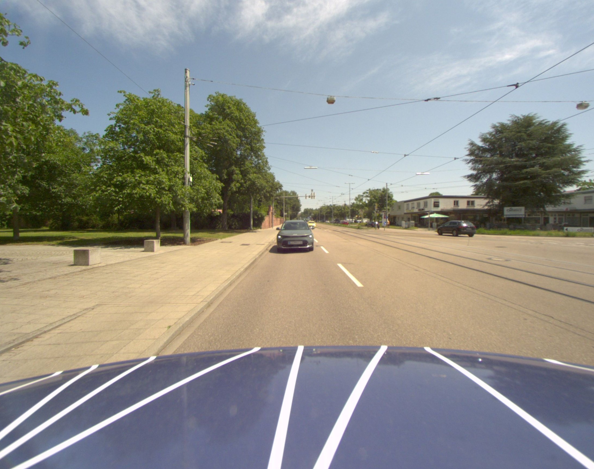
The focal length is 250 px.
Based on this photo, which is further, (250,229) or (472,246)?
(250,229)

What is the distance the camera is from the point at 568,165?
35013 mm

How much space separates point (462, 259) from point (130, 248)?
52.2 ft

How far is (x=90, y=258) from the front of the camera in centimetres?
758

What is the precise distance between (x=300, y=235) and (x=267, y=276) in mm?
4449

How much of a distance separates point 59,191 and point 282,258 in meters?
14.1

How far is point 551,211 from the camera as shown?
149 feet

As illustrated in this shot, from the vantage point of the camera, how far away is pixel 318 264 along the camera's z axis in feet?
28.7

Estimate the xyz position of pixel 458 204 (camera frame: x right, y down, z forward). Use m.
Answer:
(34.36, -6.36, 51.62)

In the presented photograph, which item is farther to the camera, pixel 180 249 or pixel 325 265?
pixel 180 249

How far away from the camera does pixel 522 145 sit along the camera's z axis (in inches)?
1383

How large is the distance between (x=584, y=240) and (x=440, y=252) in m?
17.5

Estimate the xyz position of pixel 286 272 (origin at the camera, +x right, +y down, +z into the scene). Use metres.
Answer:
(-0.33, 1.21, 7.90)

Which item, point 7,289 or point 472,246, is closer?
point 7,289

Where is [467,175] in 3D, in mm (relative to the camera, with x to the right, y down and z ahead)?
(30302, -10591, 42966)

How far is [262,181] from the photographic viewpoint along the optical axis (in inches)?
989

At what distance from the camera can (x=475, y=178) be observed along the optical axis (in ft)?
142

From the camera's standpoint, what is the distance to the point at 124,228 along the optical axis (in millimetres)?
30914

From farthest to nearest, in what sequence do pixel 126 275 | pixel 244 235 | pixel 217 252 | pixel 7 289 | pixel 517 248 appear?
pixel 244 235, pixel 517 248, pixel 217 252, pixel 126 275, pixel 7 289

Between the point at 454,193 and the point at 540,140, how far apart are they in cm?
1743

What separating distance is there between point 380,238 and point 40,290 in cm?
1986

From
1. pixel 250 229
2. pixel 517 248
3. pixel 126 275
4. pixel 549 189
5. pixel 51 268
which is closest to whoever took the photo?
pixel 126 275

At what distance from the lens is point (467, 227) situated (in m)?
23.0
